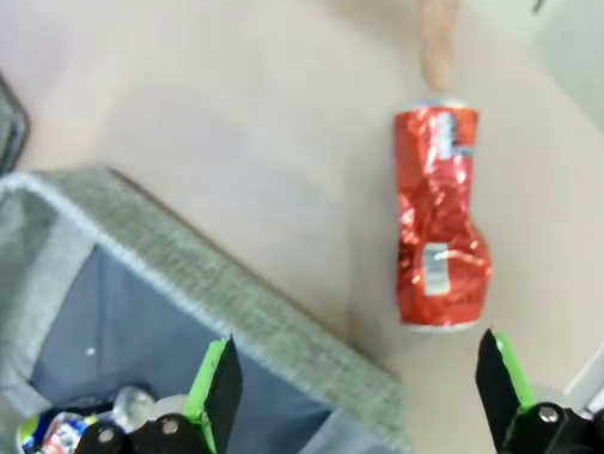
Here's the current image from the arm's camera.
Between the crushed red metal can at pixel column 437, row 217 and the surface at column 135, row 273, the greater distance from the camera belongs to the surface at column 135, row 273.
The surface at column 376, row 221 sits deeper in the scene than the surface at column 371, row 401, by 0.050 metres.
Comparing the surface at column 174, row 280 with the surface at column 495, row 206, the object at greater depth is the surface at column 495, row 206.
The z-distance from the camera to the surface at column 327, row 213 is 0.279 metres.
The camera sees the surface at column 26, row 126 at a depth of 0.284 metres.
